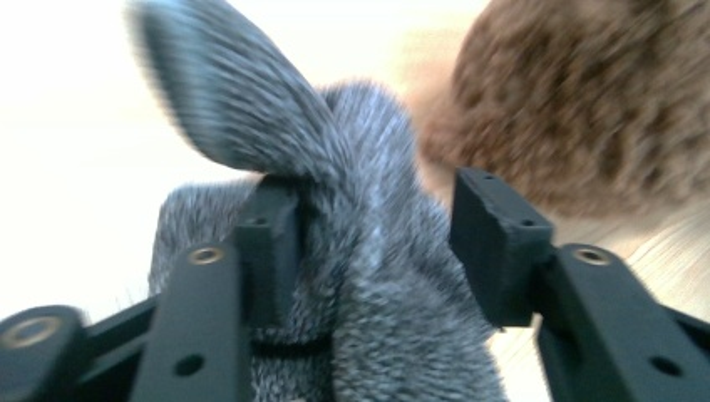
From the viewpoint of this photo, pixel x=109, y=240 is 0.126 m away.
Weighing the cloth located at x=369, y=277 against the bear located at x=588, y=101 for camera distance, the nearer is the cloth.
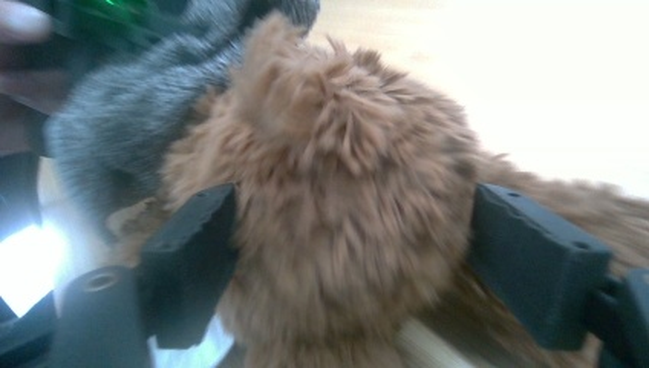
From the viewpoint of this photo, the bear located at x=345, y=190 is 0.093 m away.
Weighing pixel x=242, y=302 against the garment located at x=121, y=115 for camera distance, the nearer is pixel x=242, y=302.
